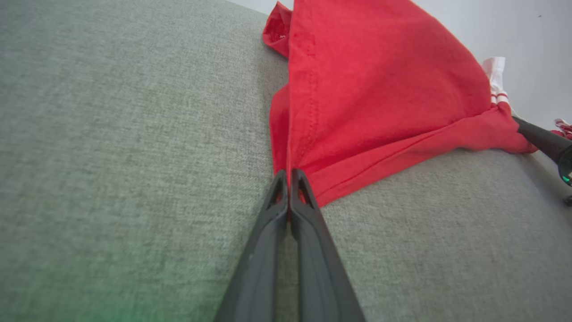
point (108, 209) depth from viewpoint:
2.8 inches
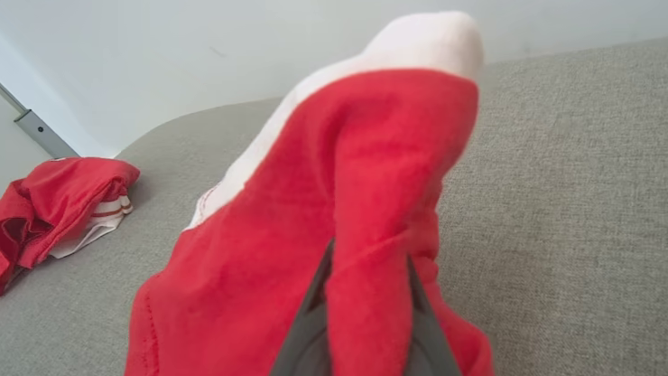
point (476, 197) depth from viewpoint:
8.1 inches
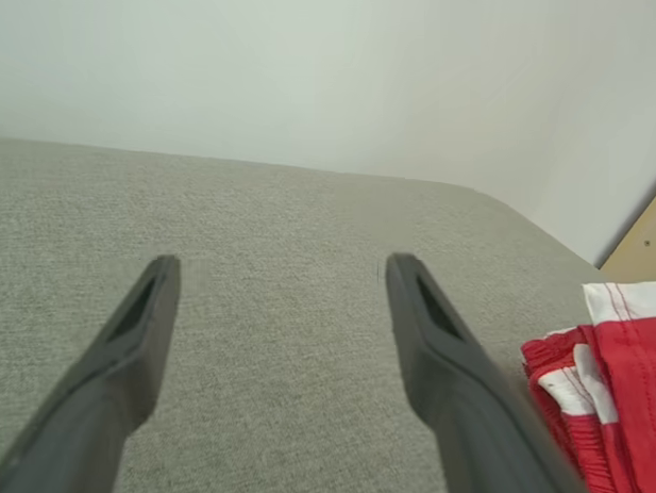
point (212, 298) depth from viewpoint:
9.7 inches
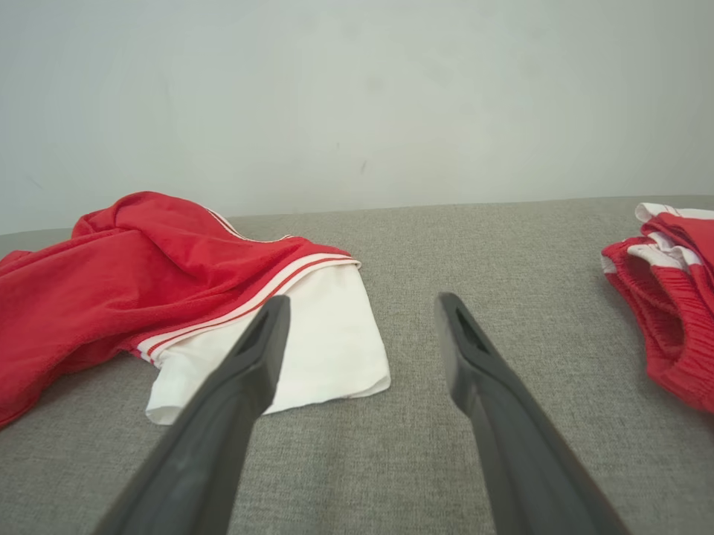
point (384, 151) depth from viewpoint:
20.0 inches
